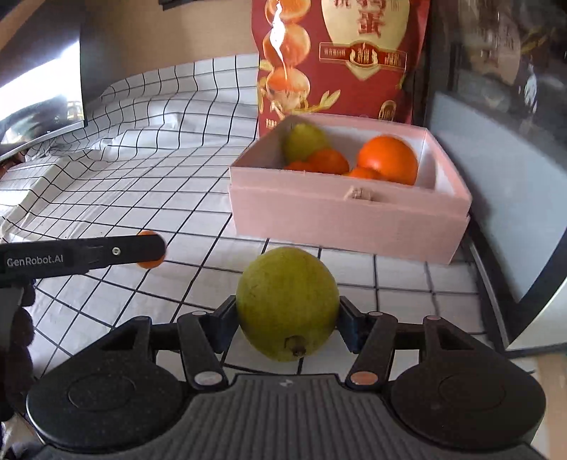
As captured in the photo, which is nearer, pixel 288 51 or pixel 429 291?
pixel 429 291

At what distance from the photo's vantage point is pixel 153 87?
0.467 meters

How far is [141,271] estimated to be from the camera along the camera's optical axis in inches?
8.22

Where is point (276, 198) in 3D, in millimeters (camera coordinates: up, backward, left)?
(32, -207, 8)

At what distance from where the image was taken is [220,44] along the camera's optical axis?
395 millimetres

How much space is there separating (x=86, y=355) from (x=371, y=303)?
0.173 m

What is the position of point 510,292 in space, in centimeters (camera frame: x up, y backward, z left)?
(-3.6, -12.7, -15.0)

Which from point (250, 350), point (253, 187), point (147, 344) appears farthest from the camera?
point (253, 187)

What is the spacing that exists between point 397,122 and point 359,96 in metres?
0.065

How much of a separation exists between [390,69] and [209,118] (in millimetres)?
322

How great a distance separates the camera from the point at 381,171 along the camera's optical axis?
0.830ft

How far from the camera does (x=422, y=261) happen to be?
0.677ft

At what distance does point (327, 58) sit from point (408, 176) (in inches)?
7.78

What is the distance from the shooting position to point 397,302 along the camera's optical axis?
0.178 m

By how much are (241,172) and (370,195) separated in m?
0.101

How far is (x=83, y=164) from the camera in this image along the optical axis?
1.349 ft

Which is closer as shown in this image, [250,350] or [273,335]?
[273,335]

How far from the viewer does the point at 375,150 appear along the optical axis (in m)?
0.259

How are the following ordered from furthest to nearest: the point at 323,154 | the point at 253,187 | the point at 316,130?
1. the point at 316,130
2. the point at 323,154
3. the point at 253,187

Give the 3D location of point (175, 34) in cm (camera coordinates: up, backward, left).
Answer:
(42.2, -38.5, 22.8)

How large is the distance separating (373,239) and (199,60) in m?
0.483

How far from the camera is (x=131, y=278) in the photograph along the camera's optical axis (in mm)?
203

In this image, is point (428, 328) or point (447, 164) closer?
point (428, 328)
